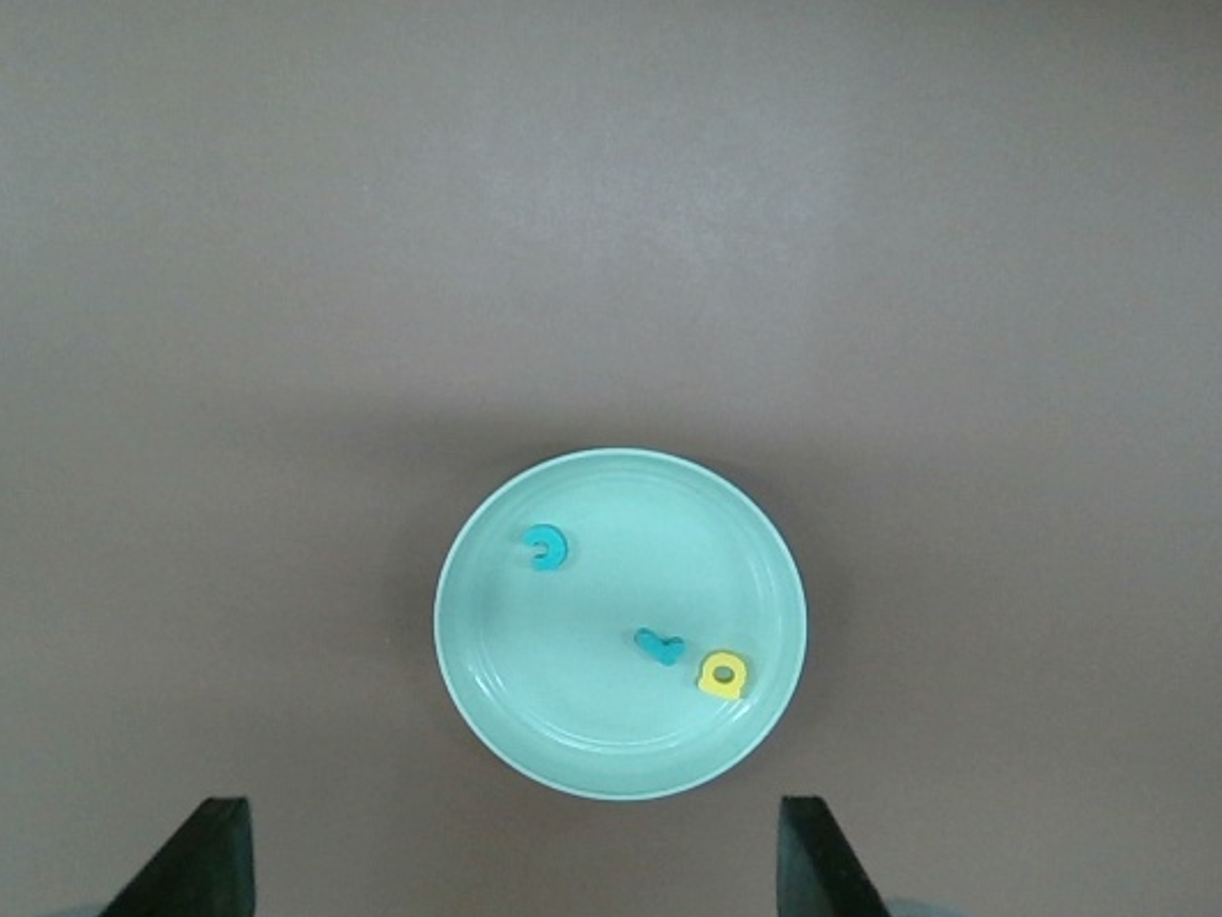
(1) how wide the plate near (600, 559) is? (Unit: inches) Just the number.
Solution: 7.8
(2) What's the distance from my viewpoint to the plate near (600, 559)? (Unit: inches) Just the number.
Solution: 19.3
